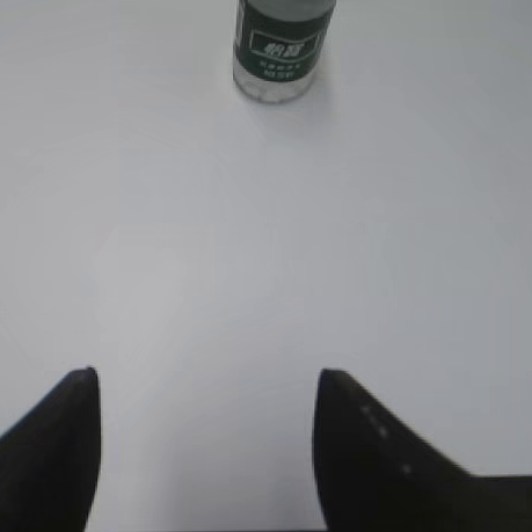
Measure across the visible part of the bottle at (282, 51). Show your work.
Physical size ≈ 5.5 cm
Edges: (234, 51), (320, 51)
Size in pixels = 320 - 234 = 86 px
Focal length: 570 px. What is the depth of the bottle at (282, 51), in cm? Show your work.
Distance from the camera = focal length · physical size / size in pixels = 570 · 5.5 / 86 = 36.5 cm
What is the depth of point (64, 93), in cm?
40.4
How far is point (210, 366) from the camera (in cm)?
32.7
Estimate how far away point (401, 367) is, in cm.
32.7
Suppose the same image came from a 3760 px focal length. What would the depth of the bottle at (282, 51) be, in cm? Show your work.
Distance from the camera = focal length · physical size / size in pixels = 3760 · 5.5 / 86 = 240.5 cm
